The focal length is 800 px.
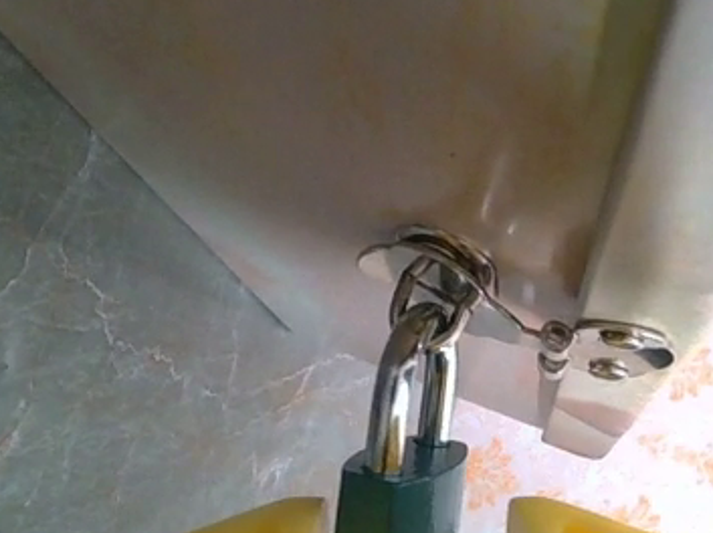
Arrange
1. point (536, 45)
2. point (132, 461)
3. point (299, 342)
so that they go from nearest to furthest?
1. point (536, 45)
2. point (132, 461)
3. point (299, 342)

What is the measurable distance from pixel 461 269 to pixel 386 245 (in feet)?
0.051

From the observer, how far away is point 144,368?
150 mm

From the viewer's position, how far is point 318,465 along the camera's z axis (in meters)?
0.284

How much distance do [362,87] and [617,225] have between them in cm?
2.5

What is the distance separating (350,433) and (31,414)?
0.199 metres

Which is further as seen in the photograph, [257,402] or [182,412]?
[257,402]

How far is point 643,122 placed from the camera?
0.171 ft

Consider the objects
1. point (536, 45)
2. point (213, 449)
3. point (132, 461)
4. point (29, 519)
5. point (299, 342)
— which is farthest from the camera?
point (299, 342)

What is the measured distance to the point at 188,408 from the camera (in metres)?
0.174

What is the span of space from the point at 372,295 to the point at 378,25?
7.2 cm

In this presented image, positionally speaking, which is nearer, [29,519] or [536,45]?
[536,45]

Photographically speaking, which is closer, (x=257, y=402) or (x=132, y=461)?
(x=132, y=461)

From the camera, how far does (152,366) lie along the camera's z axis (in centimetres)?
15.2

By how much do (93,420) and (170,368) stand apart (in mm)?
22

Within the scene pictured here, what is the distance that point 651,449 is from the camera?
2.054ft

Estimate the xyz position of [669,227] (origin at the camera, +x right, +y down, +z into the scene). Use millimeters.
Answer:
(25, -3, 61)

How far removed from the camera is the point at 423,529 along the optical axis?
0.288ft

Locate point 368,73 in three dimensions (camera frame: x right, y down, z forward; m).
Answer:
(0.001, -0.017, 0.068)

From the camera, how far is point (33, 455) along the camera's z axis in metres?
0.128

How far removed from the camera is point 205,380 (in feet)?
0.575

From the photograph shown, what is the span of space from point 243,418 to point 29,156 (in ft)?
0.374

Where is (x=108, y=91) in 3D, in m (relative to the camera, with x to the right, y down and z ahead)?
(-0.030, -0.021, 0.098)
